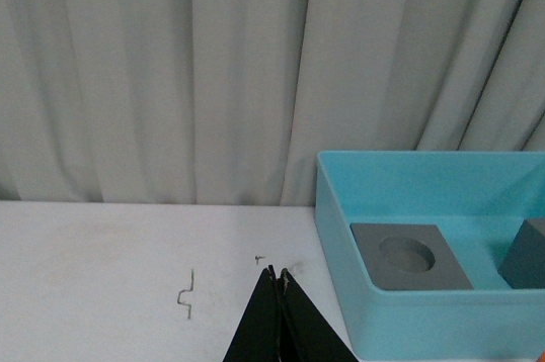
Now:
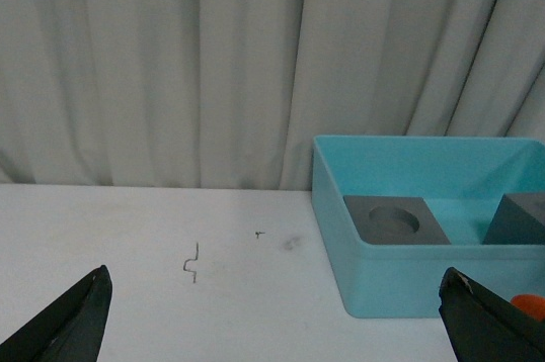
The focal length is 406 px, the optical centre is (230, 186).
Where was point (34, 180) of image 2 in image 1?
[19, 197]
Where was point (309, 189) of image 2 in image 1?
[312, 205]
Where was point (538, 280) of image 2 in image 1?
out of view
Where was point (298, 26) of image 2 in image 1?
[301, 35]
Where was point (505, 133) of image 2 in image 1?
[524, 146]
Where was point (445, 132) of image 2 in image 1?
[459, 144]
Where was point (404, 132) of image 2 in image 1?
[415, 146]
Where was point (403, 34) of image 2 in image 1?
[417, 43]
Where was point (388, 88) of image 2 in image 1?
[399, 100]
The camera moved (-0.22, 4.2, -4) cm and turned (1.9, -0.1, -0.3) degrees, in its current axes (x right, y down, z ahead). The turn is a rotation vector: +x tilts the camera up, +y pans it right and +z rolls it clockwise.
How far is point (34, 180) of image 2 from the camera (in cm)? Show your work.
In image 1: (19, 197)
Lens distortion: small
Without the rotation = (19, 197) rotated by (-1.9, 0.1, 0.3) degrees = (20, 209)
Parallax in y = 209 - 180 = 29 px
Pixels from centre = 209 - 186 = 23 px
Depth = (focal length * move down - pixels from centre * move ahead) / parallax = (406 * 4.2 - 23 * (-4)) / 29 = (1705.2 - (-92)) / 29 = 1797.2 / 29 = 62.0 cm
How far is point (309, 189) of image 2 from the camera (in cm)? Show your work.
In image 1: (312, 205)
Lens distortion: small
Without the rotation = (312, 205) rotated by (-1.9, 0.1, 0.3) degrees = (313, 219)
Parallax in y = 219 - 189 = 30 px
Pixels from centre = 219 - 186 = 33 px
Depth = (focal length * move down - pixels from centre * move ahead) / parallax = (406 * 4.2 - 33 * (-4)) / 30 = (1705.2 - (-132)) / 30 = 1837.2 / 30 = 61.2 cm
